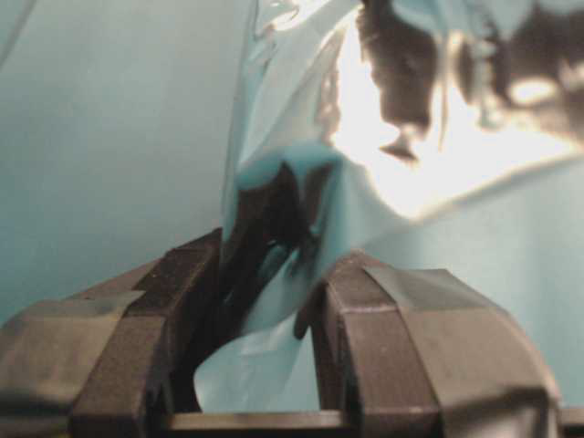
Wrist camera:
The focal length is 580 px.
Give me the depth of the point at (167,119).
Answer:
8.5 inches
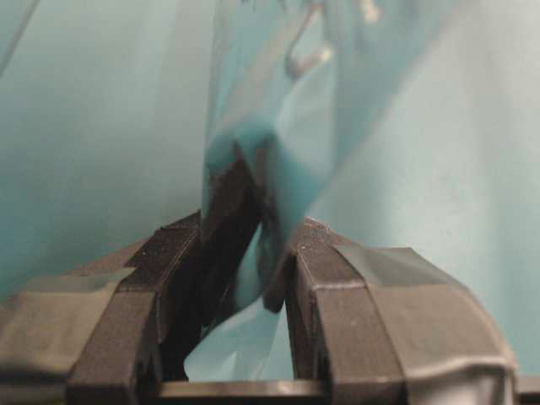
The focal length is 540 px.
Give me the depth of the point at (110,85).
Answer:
8.2 inches
